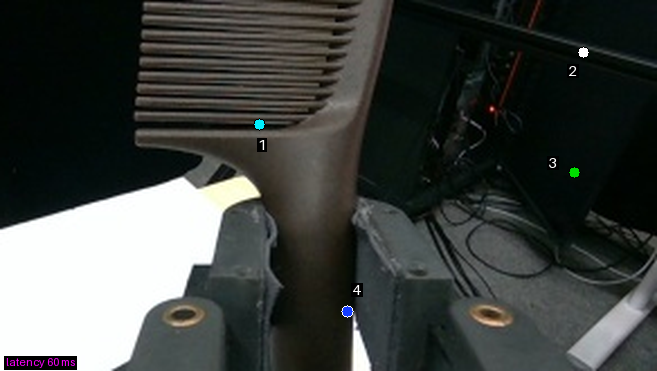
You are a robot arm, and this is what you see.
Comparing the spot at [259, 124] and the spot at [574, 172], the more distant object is the spot at [574, 172].
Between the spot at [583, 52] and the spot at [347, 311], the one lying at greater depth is the spot at [583, 52].
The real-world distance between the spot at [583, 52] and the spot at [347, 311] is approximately 91.4cm.
